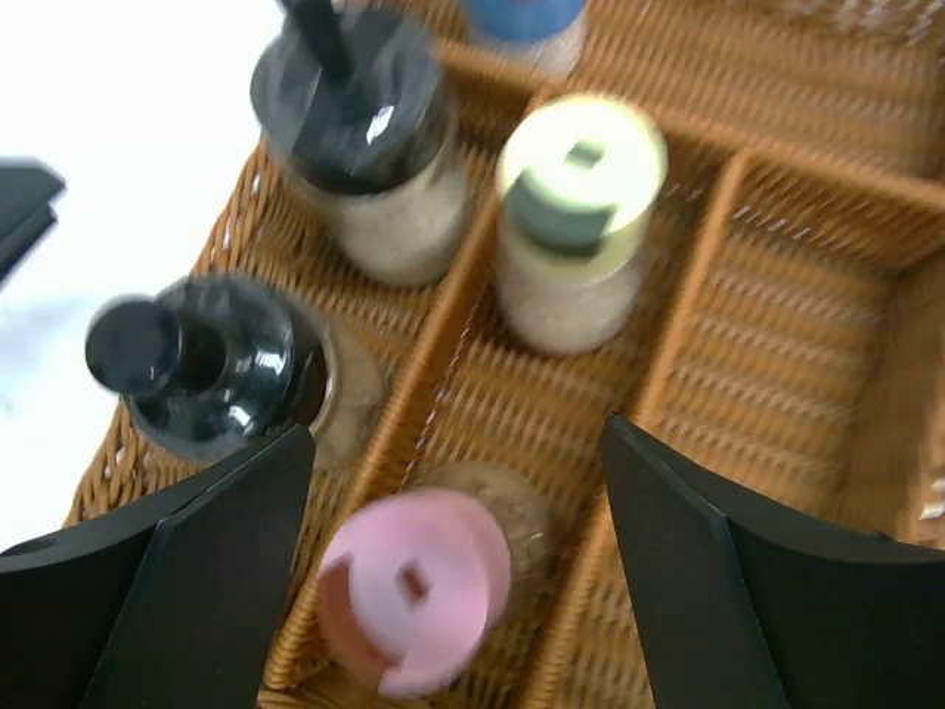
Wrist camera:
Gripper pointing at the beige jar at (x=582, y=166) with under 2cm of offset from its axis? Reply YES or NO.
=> NO
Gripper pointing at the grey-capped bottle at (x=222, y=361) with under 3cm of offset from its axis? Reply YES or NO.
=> NO
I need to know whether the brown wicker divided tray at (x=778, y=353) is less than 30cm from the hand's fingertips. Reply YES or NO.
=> YES
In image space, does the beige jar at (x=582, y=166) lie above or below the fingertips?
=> above
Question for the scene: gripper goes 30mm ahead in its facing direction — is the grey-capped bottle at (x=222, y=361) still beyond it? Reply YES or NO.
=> NO
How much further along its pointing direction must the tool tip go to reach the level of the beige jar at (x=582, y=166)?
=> 7.1cm
